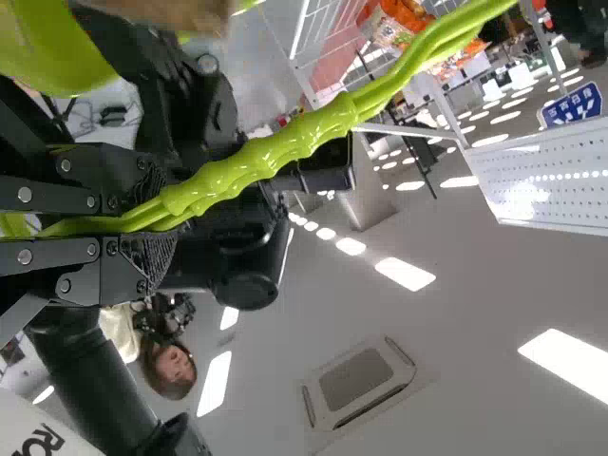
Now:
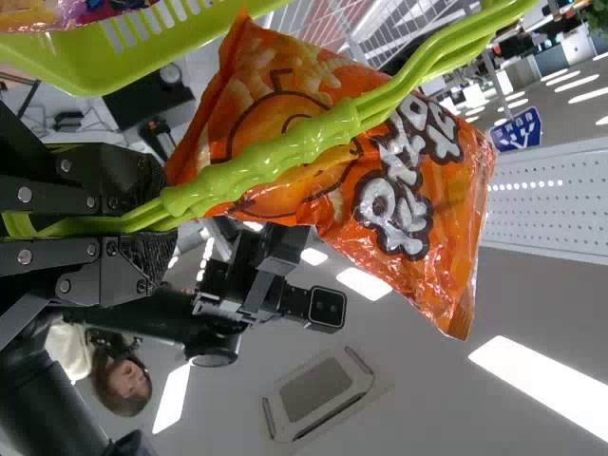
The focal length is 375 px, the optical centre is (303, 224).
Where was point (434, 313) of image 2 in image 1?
moved
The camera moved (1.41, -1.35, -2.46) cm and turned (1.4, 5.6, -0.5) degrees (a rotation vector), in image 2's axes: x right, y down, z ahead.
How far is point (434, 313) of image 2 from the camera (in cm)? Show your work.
In image 1: it moved, so can't triangulate
Depth by eye ≈ 21.5 cm
